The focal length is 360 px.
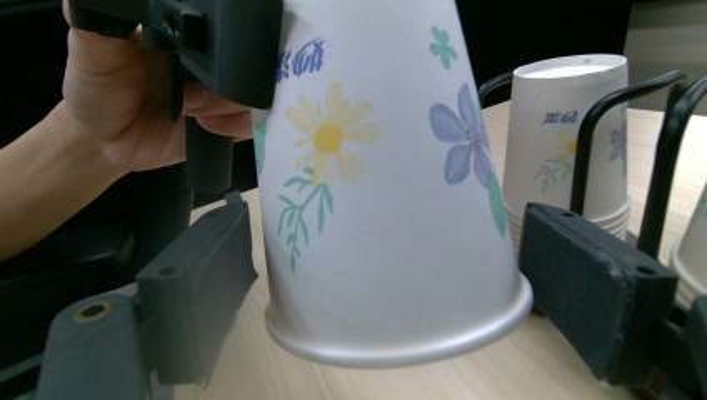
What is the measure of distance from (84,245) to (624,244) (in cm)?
41.8

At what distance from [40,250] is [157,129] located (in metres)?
0.243

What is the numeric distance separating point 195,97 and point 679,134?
18.8 centimetres

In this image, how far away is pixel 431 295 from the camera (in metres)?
0.073

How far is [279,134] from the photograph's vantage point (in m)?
0.077

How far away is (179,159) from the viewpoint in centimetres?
21.5

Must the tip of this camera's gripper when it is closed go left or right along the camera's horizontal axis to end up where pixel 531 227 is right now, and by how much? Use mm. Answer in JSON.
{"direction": "right", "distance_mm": 37}

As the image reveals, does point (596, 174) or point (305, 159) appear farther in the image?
point (596, 174)

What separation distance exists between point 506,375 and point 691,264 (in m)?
0.097

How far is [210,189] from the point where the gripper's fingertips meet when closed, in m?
0.124

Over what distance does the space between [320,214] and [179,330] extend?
34 millimetres

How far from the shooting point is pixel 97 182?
0.241 meters

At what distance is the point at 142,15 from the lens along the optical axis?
0.095 meters

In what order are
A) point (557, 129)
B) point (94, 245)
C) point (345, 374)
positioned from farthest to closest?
point (94, 245)
point (345, 374)
point (557, 129)

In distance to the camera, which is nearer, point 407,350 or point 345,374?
point 407,350

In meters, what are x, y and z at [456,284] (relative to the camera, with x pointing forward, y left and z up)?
(0.074, -0.021, -0.017)

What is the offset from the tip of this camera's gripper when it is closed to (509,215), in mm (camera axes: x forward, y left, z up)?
(115, -90, -1)

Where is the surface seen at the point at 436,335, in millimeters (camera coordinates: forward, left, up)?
(73, -17, -27)

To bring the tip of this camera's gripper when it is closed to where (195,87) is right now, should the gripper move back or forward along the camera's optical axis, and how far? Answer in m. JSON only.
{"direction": "forward", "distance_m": 0.041}

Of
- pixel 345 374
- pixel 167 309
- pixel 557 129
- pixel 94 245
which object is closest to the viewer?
pixel 167 309

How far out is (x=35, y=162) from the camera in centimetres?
23.1

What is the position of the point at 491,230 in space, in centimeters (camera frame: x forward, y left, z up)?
(7.8, -3.0, -0.6)

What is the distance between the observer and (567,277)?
7.9 cm

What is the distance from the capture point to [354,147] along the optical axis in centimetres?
7.1

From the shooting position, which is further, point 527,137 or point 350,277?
point 527,137

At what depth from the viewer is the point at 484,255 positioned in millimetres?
77
